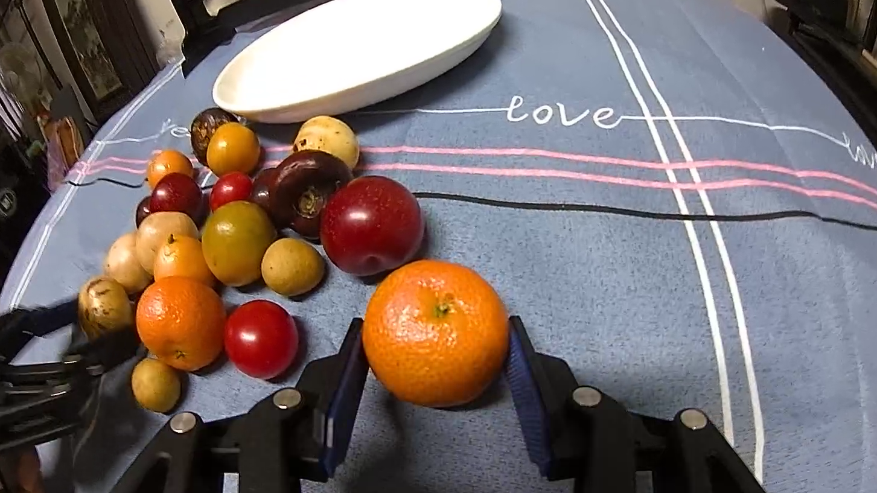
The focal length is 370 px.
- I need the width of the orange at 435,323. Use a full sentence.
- The physical width of the orange at 435,323 comes out to 4.1 centimetres.
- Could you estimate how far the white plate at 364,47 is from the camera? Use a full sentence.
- From where the picture was taken, the white plate at 364,47 is about 30.0 centimetres away.
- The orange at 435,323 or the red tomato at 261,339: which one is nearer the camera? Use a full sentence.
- Out of the orange at 435,323 and the red tomato at 261,339, closest to the camera is the orange.
